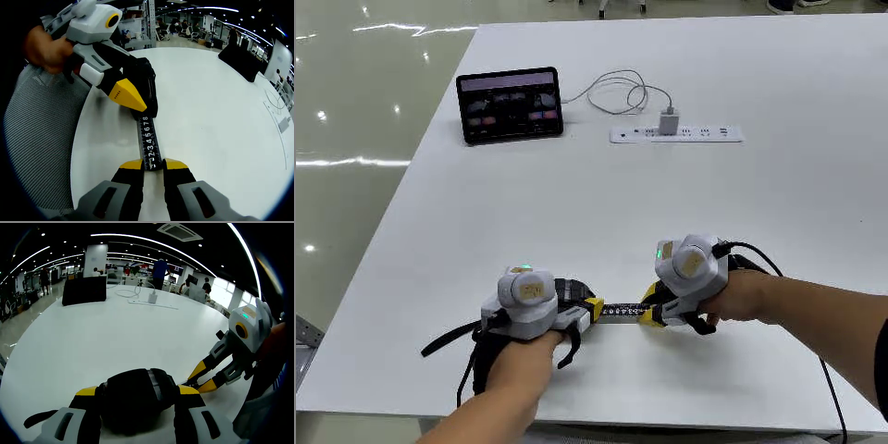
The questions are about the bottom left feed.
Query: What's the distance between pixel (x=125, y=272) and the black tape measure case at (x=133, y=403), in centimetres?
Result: 427.1 centimetres
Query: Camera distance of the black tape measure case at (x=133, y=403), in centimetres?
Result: 6.1 centimetres
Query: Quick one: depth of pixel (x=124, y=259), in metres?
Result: 4.922 metres
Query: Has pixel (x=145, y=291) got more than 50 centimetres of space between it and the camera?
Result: Yep
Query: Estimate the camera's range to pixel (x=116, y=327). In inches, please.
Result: 10.7 inches
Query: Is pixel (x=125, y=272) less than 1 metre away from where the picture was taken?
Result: Nope
